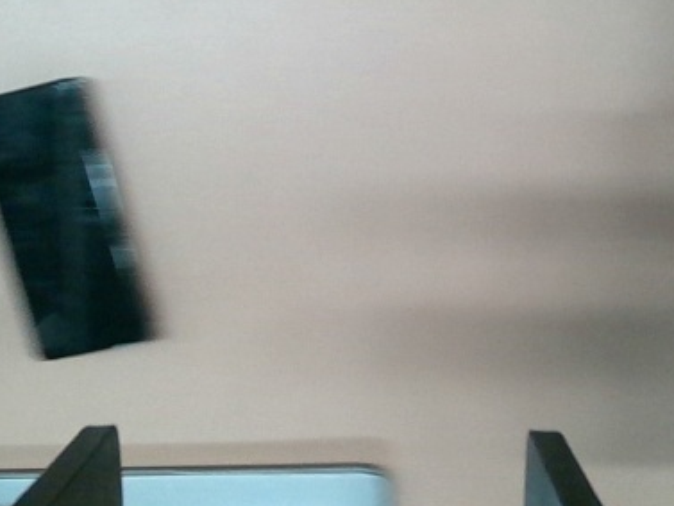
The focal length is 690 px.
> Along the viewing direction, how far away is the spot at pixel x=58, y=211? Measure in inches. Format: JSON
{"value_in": 16.0}
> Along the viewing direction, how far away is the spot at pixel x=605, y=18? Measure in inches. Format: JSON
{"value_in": 13.9}
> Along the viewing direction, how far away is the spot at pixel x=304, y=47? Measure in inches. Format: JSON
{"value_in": 14.7}
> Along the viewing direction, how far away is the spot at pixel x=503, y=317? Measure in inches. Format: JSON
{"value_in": 15.9}
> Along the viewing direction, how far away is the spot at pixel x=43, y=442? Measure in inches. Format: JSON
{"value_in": 17.8}
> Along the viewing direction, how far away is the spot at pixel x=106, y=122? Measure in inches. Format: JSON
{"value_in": 15.5}
